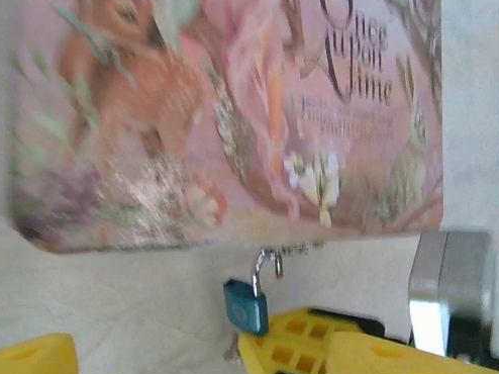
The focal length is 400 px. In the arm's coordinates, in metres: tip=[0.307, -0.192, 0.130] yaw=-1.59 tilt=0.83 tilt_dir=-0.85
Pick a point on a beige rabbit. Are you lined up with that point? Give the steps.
Beige rabbit: at (407, 181)
Spot straight below the gripper: (45, 293)
Offset right in the picture ≈ 0.162 m
Offset up in the picture ≈ 0.053 m
Picture right, in the arm's axes = (cos(yaw), sin(yaw)) = (cos(-1.59), sin(-1.59)) = (-0.019, -1.000)
Picture up, in the arm's axes = (-sin(yaw), cos(yaw)) = (1.000, -0.019)
Move = offset right × picture right + offset up × picture up = 0.162 × (-0.019, -1.000) + 0.053 × (1.000, -0.019) = (0.050, -0.163) m
Target = tip + move = (0.307, -0.192) + (0.050, -0.163) = (0.357, -0.355) m
Length of the move = √(0.050² + (-0.163)²) = 0.170 m
Lined up (within 0.02 m)? 0.170 ≥ 0.02, so no
